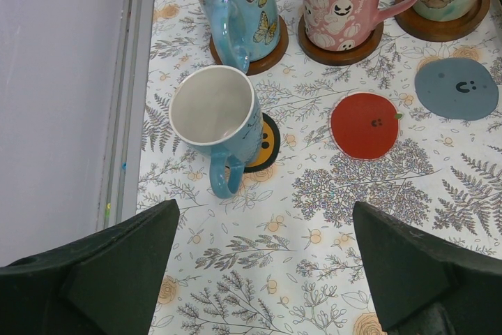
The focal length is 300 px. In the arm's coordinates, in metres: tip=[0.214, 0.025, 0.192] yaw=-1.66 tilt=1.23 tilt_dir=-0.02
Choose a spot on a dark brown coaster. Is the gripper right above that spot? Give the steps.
Dark brown coaster: at (430, 31)
Going straight down, the gripper lands at: (296, 247)
Offset right in the image ≈ 0.174 m
Offset up in the image ≈ 0.255 m
Image right, in the arm's axes = (cos(yaw), sin(yaw)) = (cos(-1.66), sin(-1.66)) = (-0.089, -0.996)
Image up, in the arm's axes = (-sin(yaw), cos(yaw)) = (0.996, -0.089)
Move = offset right * image right + offset up * image up = 0.174 * (-0.089, -0.996) + 0.255 * (0.996, -0.089) = (0.238, -0.196) m
Goal = tip + move = (0.214, 0.025) + (0.238, -0.196) = (0.452, -0.171) m
Length of the move = sqrt(0.238^2 + (-0.196)^2) = 0.308 m
Lined up (within 0.02 m)? 0.308 >= 0.02, so no
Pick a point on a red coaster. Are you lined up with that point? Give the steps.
Red coaster: at (364, 115)
Going straight down, the gripper lands at: (296, 247)
Offset right in the image ≈ 0.085 m
Offset up in the image ≈ 0.150 m
Image right, in the arm's axes = (cos(yaw), sin(yaw)) = (cos(-1.66), sin(-1.66)) = (-0.089, -0.996)
Image up, in the arm's axes = (-sin(yaw), cos(yaw)) = (0.996, -0.089)
Move = offset right * image right + offset up * image up = 0.085 * (-0.089, -0.996) + 0.150 * (0.996, -0.089) = (0.142, -0.098) m
Goal = tip + move = (0.214, 0.025) + (0.142, -0.098) = (0.356, -0.073) m
Length of the move = sqrt(0.142^2 + (-0.098)^2) = 0.173 m
Lined up (within 0.02 m)? 0.173 >= 0.02, so no
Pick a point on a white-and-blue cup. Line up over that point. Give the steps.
White-and-blue cup: at (214, 109)
Going straight down, the gripper lands at: (296, 247)
Offset right in the image ≈ -0.079 m
Offset up in the image ≈ 0.139 m
Image right, in the arm's axes = (cos(yaw), sin(yaw)) = (cos(-1.66), sin(-1.66)) = (-0.089, -0.996)
Image up, in the arm's axes = (-sin(yaw), cos(yaw)) = (0.996, -0.089)
Move = offset right * image right + offset up * image up = -0.079 * (-0.089, -0.996) + 0.139 * (0.996, -0.089) = (0.145, 0.066) m
Goal = tip + move = (0.214, 0.025) + (0.145, 0.066) = (0.359, 0.091) m
Length of the move = sqrt(0.145^2 + 0.066^2) = 0.159 m
Lined up to begin with (within 0.02 m)? 0.159 >= 0.02, so no
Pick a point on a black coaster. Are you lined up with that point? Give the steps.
Black coaster: at (272, 137)
Going straight down, the gripper lands at: (296, 247)
Offset right in the image ≈ -0.026 m
Offset up in the image ≈ 0.129 m
Image right, in the arm's axes = (cos(yaw), sin(yaw)) = (cos(-1.66), sin(-1.66)) = (-0.089, -0.996)
Image up, in the arm's axes = (-sin(yaw), cos(yaw)) = (0.996, -0.089)
Move = offset right * image right + offset up * image up = -0.026 * (-0.089, -0.996) + 0.129 * (0.996, -0.089) = (0.131, 0.014) m
Goal = tip + move = (0.214, 0.025) + (0.131, 0.014) = (0.345, 0.039) m
Length of the move = sqrt(0.131^2 + 0.014^2) = 0.132 m
Lined up (within 0.02 m)? 0.132 >= 0.02, so no
